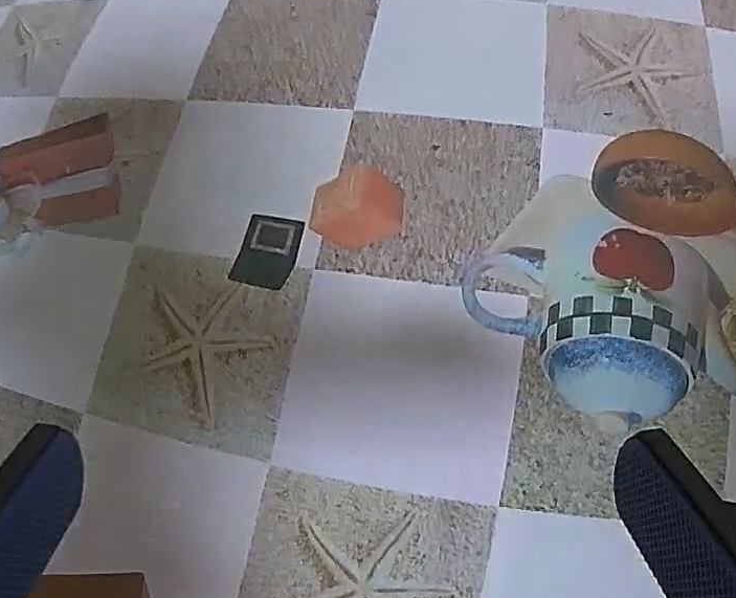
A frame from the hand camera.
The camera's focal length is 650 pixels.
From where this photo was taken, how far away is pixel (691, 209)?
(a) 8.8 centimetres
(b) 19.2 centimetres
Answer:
b
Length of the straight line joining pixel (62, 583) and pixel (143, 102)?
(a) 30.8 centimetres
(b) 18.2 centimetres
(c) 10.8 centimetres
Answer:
b
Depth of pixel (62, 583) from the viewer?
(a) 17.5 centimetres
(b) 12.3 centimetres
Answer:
a
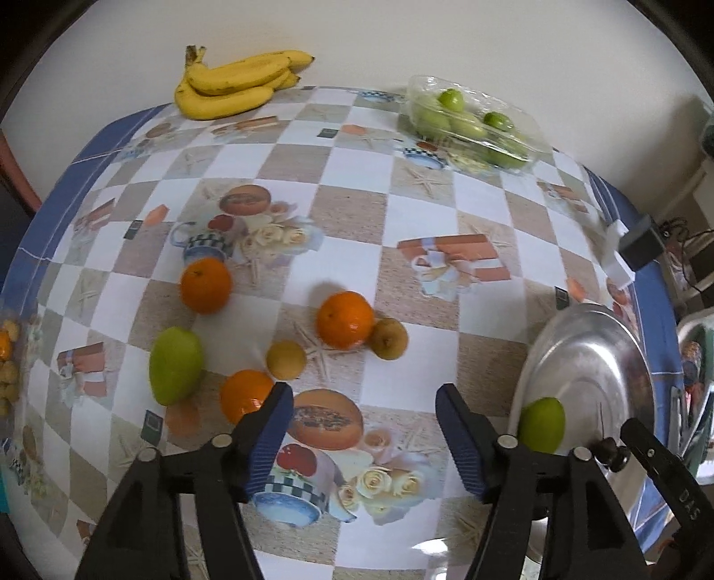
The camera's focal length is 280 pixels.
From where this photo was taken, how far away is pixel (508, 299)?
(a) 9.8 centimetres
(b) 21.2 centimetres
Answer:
b
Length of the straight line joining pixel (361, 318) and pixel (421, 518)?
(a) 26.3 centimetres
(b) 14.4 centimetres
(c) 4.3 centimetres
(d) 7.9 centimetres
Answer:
b
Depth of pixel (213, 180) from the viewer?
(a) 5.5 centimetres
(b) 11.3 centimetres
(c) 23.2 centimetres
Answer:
c
